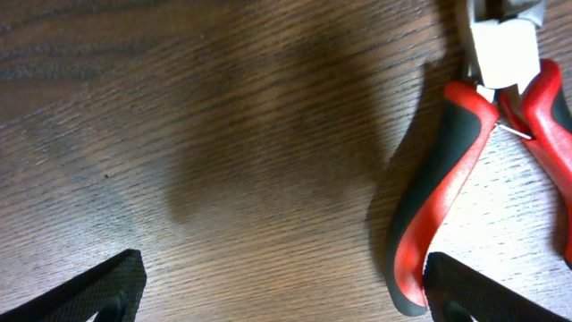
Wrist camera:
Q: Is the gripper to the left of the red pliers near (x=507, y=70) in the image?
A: Yes
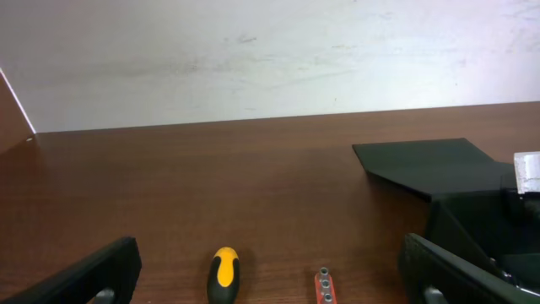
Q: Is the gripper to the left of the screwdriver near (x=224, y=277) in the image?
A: No
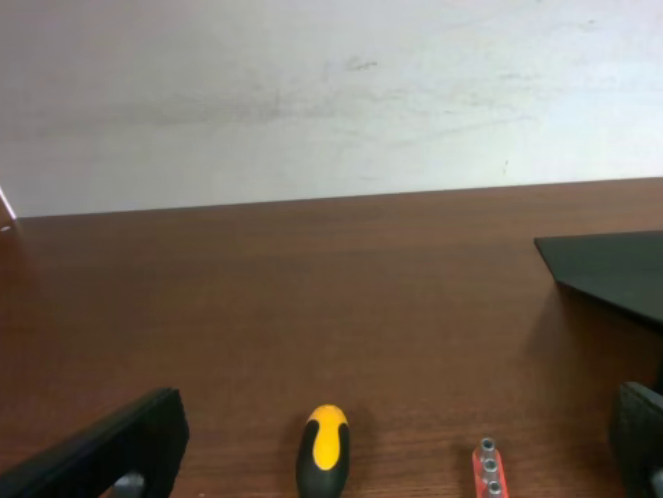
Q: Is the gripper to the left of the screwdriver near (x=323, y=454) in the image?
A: No
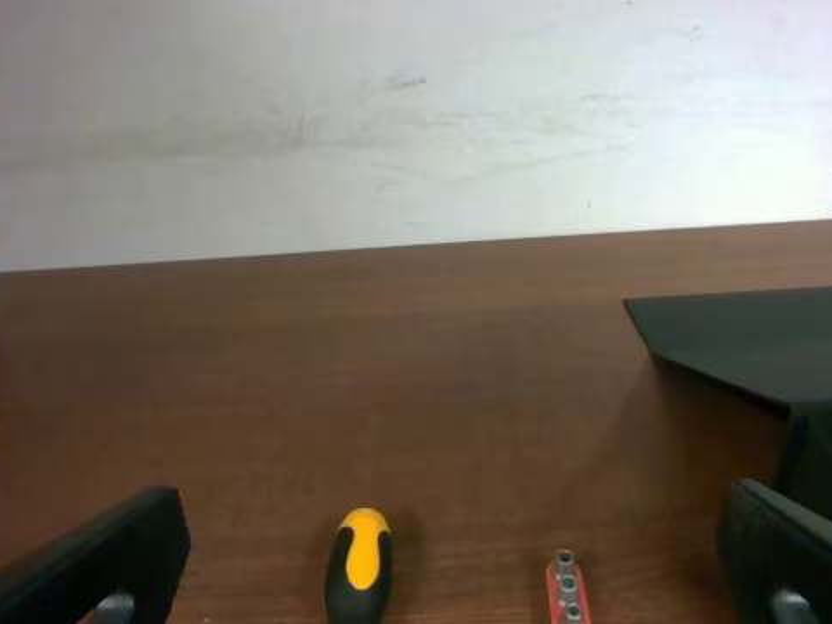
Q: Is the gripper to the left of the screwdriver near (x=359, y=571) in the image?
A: No
